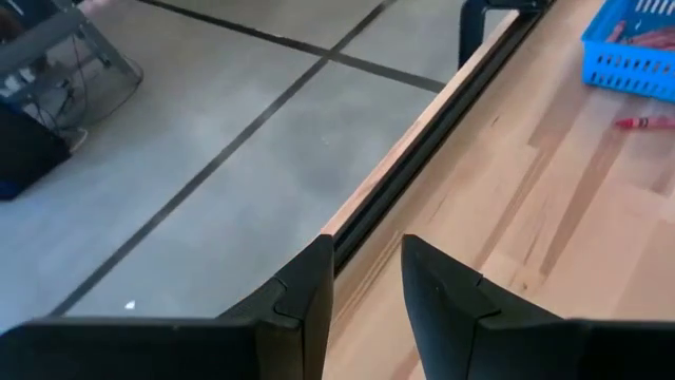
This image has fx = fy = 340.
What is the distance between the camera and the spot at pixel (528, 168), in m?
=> About 0.318 metres.
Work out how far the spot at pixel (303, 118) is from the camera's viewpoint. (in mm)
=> About 1780 millimetres.
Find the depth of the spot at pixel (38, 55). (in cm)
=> About 208.8 centimetres.
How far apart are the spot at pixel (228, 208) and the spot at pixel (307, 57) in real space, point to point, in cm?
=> About 108.3 centimetres.
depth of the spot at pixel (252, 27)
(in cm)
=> About 249.5 centimetres.
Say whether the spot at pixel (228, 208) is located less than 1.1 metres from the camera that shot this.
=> No.
